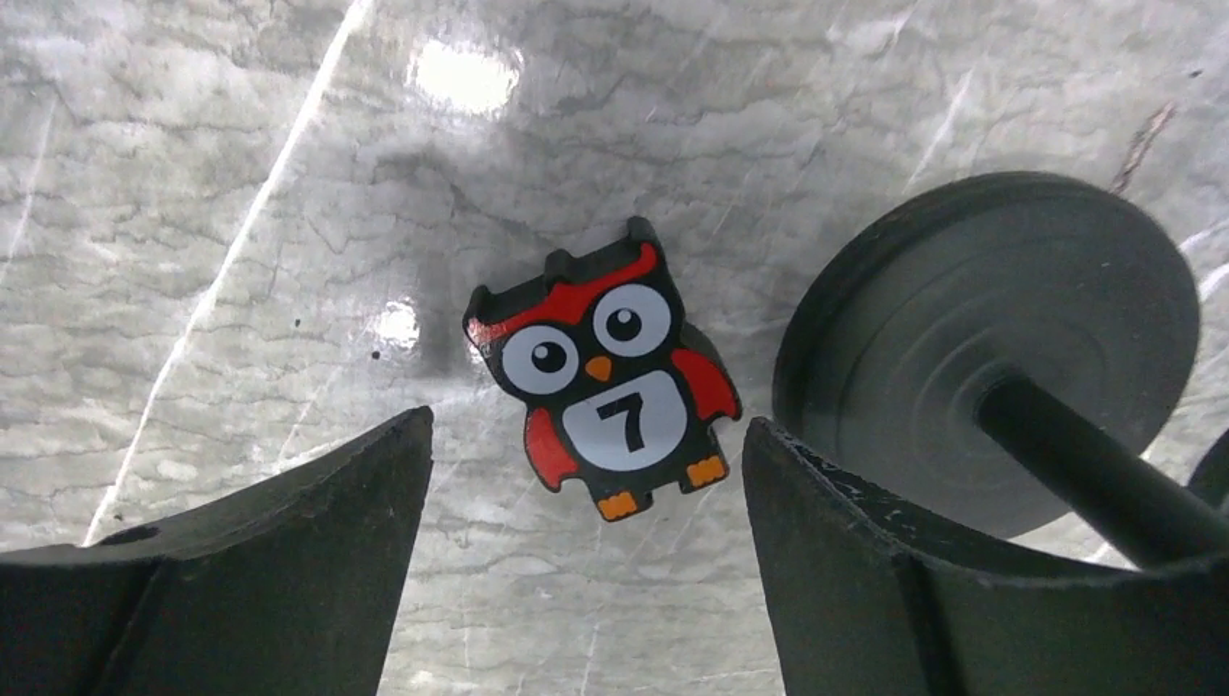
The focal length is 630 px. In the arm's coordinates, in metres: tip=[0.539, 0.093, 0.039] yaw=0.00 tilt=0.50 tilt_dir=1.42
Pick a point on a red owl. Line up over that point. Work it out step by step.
Red owl: pixel (606, 370)
Spot straight below the gripper: (586, 420)
Error right in the picture ≈ 0.004 m
Error up in the picture ≈ 0.013 m
Picture right, in the arm's axes = (cos(yaw), sin(yaw)) = (cos(0.00), sin(0.00)) = (1.000, 0.000)
Picture up, in the arm's axes = (-sin(yaw), cos(yaw)) = (0.000, 1.000)
Move = error right * picture right + error up * picture up = 0.004 * (1.000, 0.000) + 0.013 * (0.000, 1.000) = (0.004, 0.013) m
Target = tip + move = (0.539, 0.093) + (0.004, 0.013) = (0.543, 0.106) m
Distance to move = sqrt(0.004^2 + 0.013^2) = 0.014 m
Lined up to begin with (within 0.02 m)? 0.014 < 0.02, so yes
